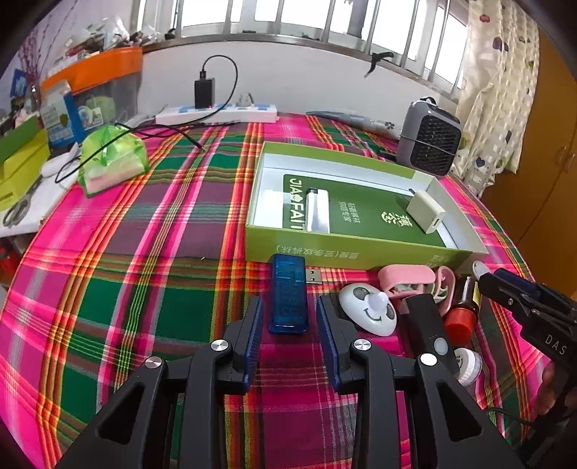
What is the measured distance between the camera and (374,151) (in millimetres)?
376

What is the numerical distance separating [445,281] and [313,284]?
12.4 cm

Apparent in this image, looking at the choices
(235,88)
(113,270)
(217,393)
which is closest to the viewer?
(217,393)

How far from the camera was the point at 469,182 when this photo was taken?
0.738 metres

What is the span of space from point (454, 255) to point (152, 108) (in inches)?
30.31

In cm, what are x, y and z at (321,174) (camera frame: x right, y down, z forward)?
(4.2, -8.7, 26.3)

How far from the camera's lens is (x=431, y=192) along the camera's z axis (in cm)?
26.6

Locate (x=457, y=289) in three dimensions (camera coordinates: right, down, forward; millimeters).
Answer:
(144, 38, 146)

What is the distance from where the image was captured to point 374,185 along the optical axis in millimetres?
268

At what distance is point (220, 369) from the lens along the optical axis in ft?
0.226

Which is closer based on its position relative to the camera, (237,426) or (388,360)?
(388,360)

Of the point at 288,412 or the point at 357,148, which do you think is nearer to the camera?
the point at 288,412

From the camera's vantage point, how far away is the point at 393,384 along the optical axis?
0.180 feet

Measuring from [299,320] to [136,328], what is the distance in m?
0.107

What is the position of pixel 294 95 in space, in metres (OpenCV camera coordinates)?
(0.020, -0.439, 0.545)

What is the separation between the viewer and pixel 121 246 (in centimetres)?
15.4

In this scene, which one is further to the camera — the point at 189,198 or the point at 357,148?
the point at 357,148

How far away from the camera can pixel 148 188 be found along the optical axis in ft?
0.694

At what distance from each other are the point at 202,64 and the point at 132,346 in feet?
2.183

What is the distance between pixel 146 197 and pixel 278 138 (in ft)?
0.726

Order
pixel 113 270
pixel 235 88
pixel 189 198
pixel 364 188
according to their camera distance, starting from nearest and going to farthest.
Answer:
pixel 113 270 < pixel 189 198 < pixel 364 188 < pixel 235 88

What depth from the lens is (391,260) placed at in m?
0.161

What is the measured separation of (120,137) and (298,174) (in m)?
0.241
